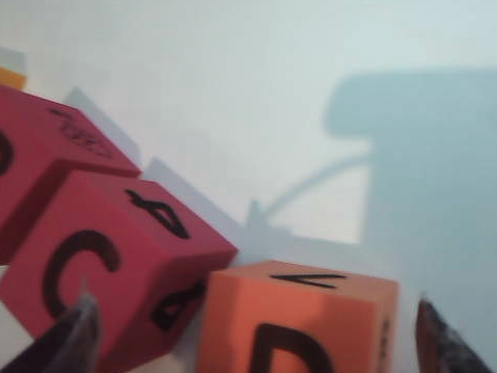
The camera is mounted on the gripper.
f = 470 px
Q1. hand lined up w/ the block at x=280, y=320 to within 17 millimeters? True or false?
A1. False.

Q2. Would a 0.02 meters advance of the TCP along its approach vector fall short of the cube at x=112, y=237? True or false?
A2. True.

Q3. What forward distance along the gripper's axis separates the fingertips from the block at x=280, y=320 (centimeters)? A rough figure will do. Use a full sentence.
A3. Measured along the approach axis, the fingertips are short of the block at x=280, y=320 by 2 centimeters.

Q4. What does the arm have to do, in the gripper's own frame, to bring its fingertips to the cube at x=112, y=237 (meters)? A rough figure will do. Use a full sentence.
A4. In the end effector's own frame, reaching the cube at x=112, y=237 takes a move of 0.05 meters left, 0.03 meters down and 0.05 meters forward.

